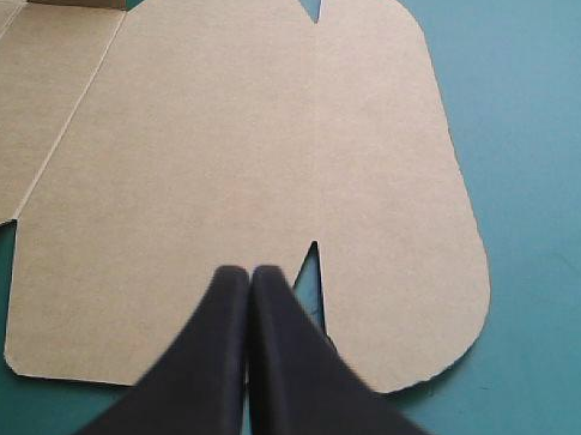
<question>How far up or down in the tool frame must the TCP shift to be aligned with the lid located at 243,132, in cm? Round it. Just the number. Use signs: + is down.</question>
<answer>6</answer>
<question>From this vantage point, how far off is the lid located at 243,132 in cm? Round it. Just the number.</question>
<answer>42</answer>
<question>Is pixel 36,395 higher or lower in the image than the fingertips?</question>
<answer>lower</answer>
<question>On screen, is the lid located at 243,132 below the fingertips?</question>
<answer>no</answer>
